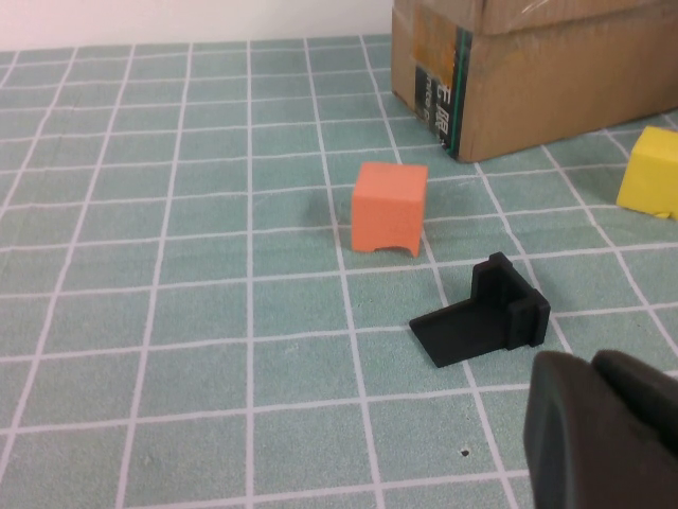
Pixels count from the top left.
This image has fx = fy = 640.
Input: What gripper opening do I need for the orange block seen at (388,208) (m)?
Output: 0.037m.
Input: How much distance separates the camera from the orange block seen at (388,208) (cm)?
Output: 32.7cm.
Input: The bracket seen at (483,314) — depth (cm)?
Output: 30.5cm.
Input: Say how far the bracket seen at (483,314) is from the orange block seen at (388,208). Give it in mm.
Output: 71mm.
